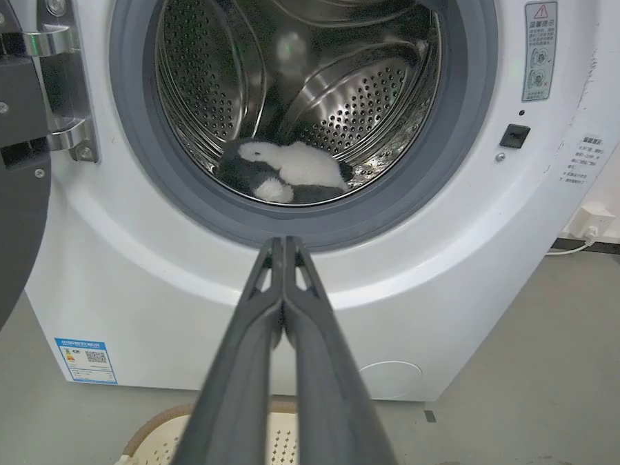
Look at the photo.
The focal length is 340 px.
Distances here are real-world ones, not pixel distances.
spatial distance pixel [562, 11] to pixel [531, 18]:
2.5 centimetres
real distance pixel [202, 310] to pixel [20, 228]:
21.5 centimetres
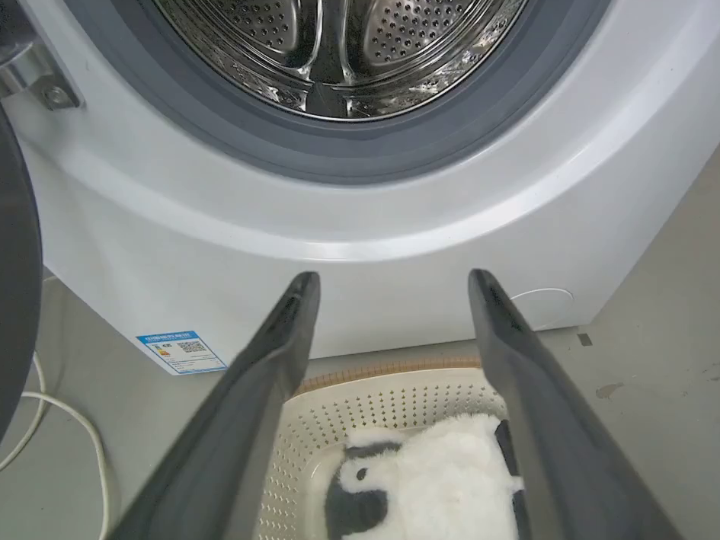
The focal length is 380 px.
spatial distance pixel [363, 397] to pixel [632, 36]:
40.3 centimetres
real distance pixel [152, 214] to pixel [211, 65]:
13.3 centimetres
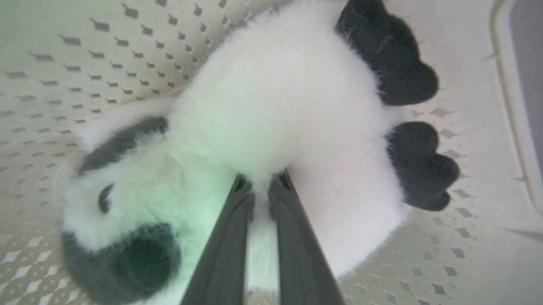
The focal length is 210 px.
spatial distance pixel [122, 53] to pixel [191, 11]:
3.9 centimetres
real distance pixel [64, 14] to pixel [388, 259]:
21.4 centimetres
